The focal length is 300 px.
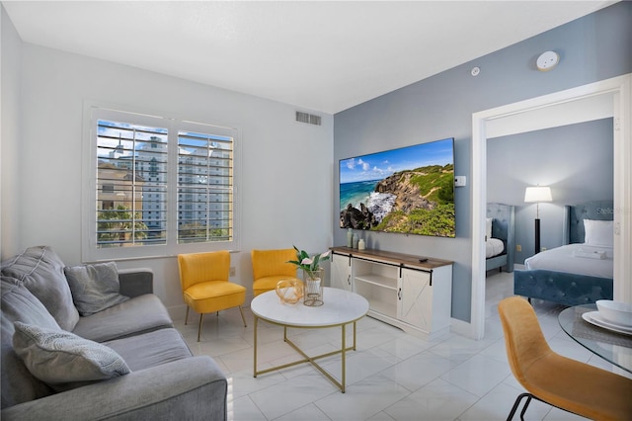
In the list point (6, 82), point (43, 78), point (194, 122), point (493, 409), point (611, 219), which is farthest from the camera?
point (611, 219)

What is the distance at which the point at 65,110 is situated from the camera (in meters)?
2.82

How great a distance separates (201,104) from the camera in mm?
3533

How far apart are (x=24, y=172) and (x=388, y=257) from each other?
11.7 ft

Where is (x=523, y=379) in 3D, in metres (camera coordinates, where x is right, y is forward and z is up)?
(1.00, 1.45, -0.81)

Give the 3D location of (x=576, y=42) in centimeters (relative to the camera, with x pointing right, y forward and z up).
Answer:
(200, 232, 129)

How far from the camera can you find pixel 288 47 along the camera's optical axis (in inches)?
108

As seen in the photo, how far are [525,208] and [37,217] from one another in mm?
7278

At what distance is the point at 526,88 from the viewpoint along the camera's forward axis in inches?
102

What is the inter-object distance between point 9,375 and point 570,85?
3.62m

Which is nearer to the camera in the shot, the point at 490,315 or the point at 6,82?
the point at 6,82

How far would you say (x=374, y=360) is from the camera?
8.25 feet

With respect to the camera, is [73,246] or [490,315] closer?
[73,246]

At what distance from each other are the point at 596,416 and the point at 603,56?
7.81 feet

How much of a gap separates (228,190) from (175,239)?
32.6 inches

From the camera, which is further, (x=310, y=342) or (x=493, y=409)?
(x=310, y=342)

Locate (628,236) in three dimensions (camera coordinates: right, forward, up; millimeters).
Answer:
(2169, 2094, -182)

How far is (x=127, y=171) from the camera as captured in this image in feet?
10.2

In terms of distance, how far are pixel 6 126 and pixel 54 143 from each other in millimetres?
532

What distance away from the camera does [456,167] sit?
3092mm

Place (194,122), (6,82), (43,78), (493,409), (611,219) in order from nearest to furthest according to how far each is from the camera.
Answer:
(493,409), (6,82), (43,78), (194,122), (611,219)

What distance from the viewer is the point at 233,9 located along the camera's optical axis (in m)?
2.21

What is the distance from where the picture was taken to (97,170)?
2.96m
